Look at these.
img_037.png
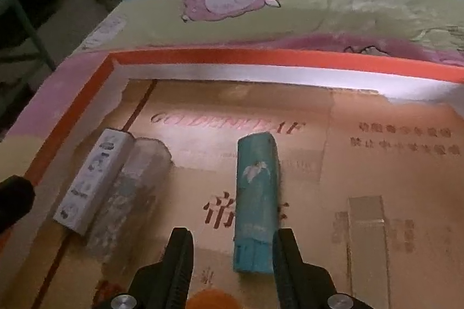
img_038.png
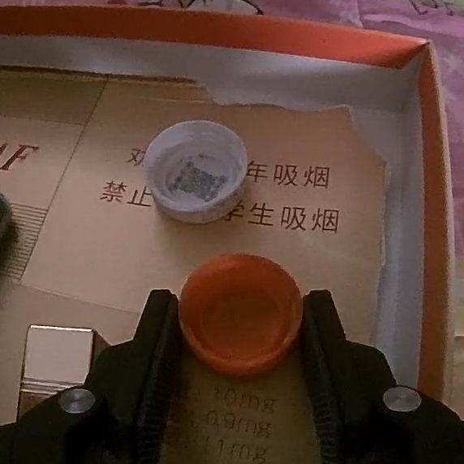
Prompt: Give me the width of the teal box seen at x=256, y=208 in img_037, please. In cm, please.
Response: Around 2.3 cm across.

